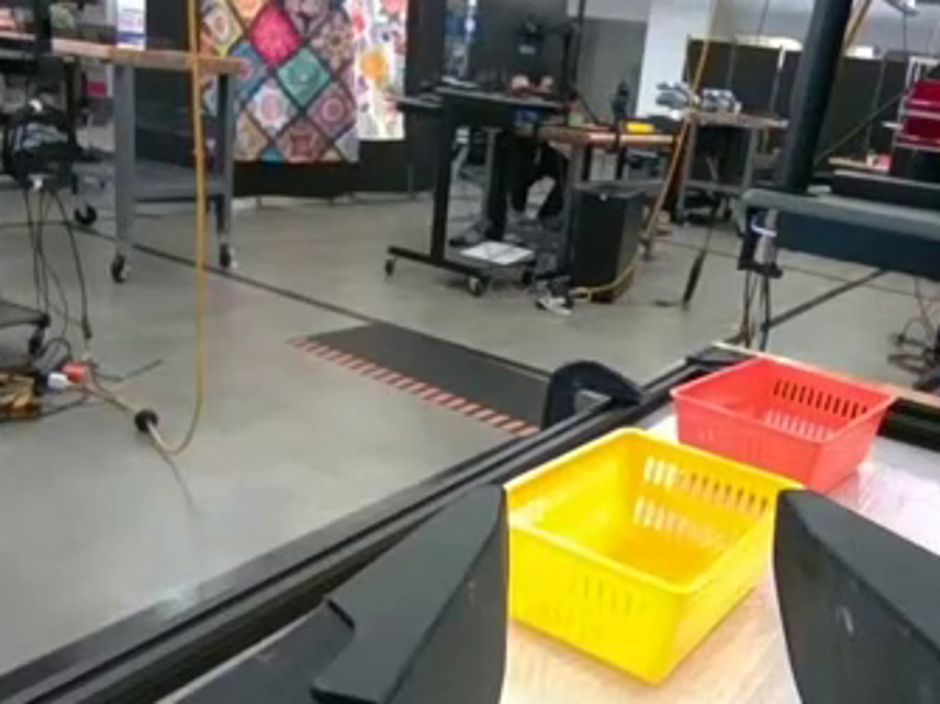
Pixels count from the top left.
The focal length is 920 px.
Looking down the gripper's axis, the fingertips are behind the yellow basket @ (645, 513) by 37.2cm.
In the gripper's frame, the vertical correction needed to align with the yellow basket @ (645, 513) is 20.4cm down.
